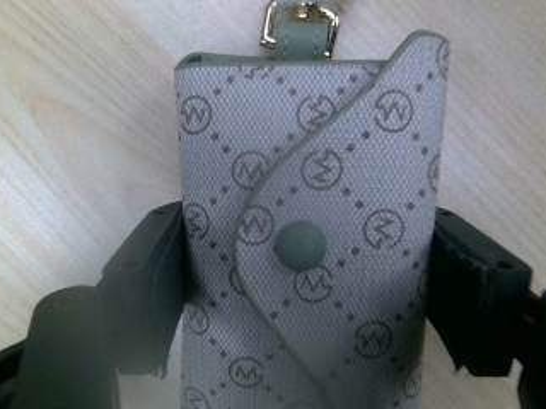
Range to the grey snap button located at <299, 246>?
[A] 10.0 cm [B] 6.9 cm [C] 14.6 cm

[B] 6.9 cm

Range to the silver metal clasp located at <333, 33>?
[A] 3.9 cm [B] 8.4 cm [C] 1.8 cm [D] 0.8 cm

[B] 8.4 cm

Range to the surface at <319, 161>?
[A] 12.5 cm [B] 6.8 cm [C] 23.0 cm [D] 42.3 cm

[B] 6.8 cm

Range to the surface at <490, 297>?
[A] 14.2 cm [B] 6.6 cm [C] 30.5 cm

[B] 6.6 cm

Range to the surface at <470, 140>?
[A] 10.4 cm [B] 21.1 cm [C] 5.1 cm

[A] 10.4 cm

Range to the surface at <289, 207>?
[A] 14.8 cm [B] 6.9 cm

[B] 6.9 cm

